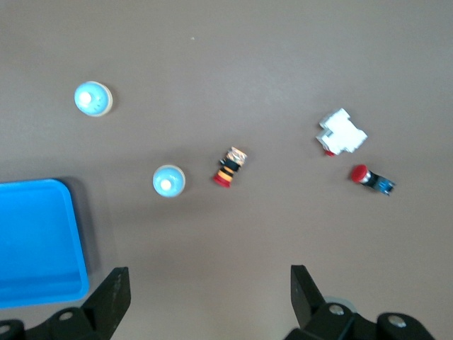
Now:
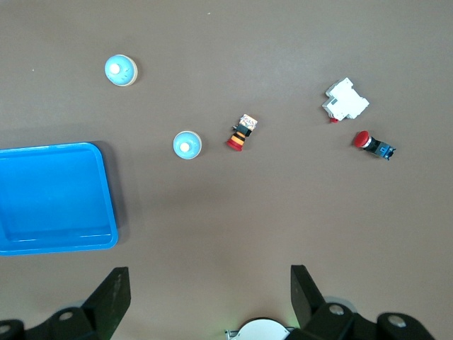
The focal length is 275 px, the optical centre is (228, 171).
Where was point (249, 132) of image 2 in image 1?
[237, 166]
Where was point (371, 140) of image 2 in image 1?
[369, 175]
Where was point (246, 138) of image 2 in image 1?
[234, 173]
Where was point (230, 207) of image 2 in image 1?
[217, 249]
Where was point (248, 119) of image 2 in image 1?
[236, 152]
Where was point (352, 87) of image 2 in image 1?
[349, 118]
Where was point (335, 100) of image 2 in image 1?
[331, 132]
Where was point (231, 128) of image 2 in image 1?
[218, 162]
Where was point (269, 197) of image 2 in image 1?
[260, 237]
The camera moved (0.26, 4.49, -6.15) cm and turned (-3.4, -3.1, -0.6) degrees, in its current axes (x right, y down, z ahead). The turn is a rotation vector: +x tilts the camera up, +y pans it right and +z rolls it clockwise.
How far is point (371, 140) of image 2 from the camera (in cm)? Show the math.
In image 1: (369, 175)
Lens distortion: small
Corrected for the turn = (369, 175) rotated by (3.4, 3.1, 0.6) degrees = (388, 160)
Disparity in y = 160 - 140 = 20 px
Pixels from centre = 160 - 171 = -11 px
Depth = (focal length × move down - pixels from centre × move ahead) / disparity = (275 × 4.49 - (-11) × (-6.15)) / 20 = (1234.75 - 67.65) / 20 = 1167.1 / 20 = 58.4 cm
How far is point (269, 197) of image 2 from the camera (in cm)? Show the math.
In image 1: (260, 237)
Lens distortion: small
Corrected for the turn = (260, 237) rotated by (3.4, 3.1, 0.6) degrees = (274, 221)
Disparity in y = 221 - 197 = 24 px
Pixels from centre = 221 - 171 = 50 px
Depth = (focal length × move down - pixels from centre × move ahead) / disparity = (275 × 4.49 - 50 × (-6.15)) / 24 = (1234.75 - (-307.5)) / 24 = 1542.25 / 24 = 64.3 cm
